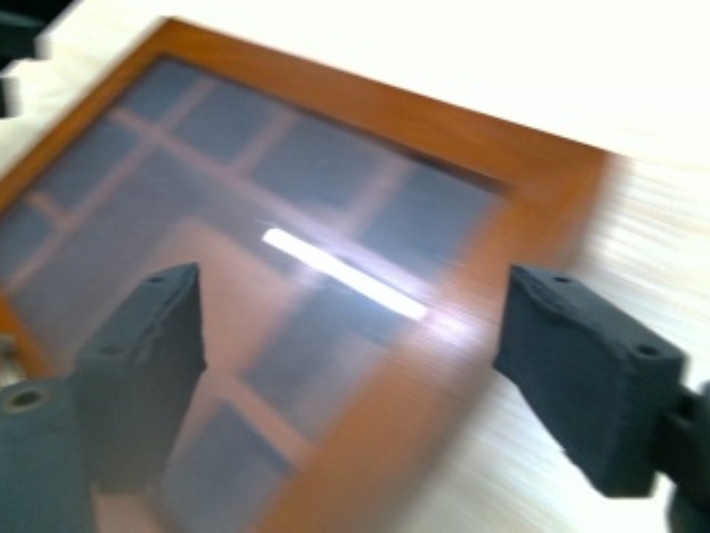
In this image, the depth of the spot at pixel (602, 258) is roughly 20.7 cm.
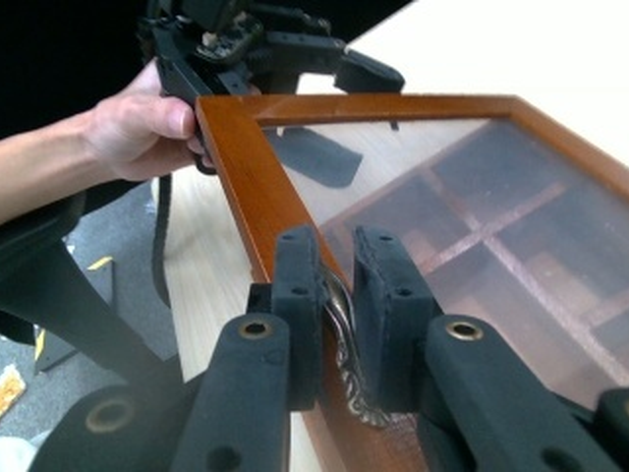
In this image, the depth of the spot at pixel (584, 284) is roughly 18.1 cm.
